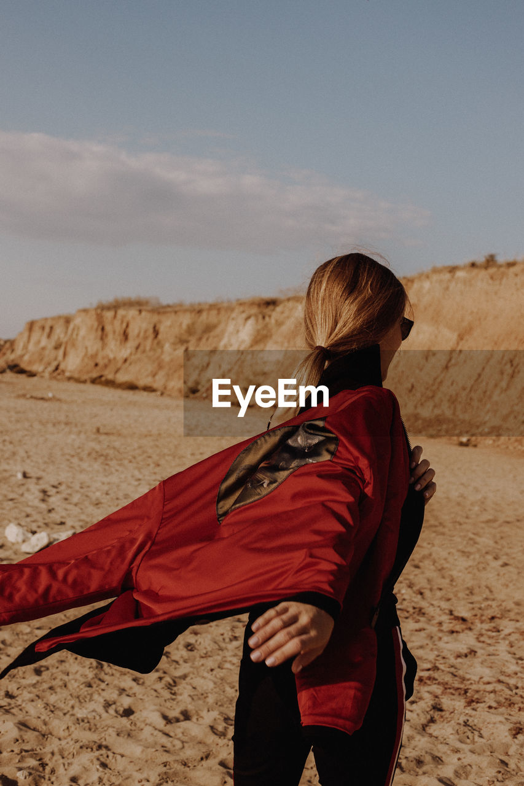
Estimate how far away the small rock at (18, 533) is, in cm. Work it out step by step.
Endpoints: (6, 526), (27, 541)
Physical span ≈ 25.4 cm
Apparent span = √((27 − 6)² + (541 − 526)²) = 26 px
Focal length ≈ 620 px
Depth = focal length × physical span / apparent span = 620 × 25.4 / 26 = 605.7 cm
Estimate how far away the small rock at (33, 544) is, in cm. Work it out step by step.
Endpoints: (21, 551), (49, 535)
Physical span ≈ 31.0 cm
Apparent span = √((49 − 21)² + (551 − 535)²) = 32 px
Depth = focal length × physical span / apparent span = 620 × 31.0 / 32 = 600.6 cm
